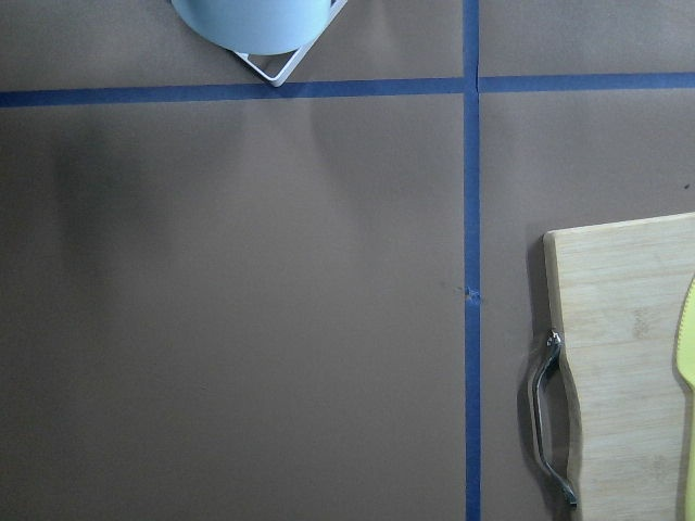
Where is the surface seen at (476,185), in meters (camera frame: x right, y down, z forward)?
(0.081, -0.050, 0.319)

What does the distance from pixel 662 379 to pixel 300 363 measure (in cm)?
22.4

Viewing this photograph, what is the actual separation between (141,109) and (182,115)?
26 millimetres

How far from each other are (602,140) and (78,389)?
1.213 feet

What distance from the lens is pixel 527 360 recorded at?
32.4cm

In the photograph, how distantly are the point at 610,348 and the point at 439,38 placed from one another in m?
0.219

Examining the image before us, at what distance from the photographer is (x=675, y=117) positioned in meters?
0.315

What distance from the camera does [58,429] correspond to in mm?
328

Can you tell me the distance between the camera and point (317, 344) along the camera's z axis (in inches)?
12.80

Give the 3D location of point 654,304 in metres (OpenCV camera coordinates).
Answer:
(0.186, 0.025, 0.306)

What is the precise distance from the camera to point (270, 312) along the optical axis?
1.064 feet

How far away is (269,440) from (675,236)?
0.283 meters

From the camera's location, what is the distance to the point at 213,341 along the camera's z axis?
1.067 feet

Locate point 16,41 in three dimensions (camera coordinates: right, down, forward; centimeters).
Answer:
(-20.9, -14.0, 31.7)

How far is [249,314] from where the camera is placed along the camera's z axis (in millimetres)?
324

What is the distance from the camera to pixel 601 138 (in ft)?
1.037

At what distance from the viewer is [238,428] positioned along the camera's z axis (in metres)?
0.328

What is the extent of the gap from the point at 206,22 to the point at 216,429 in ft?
0.789
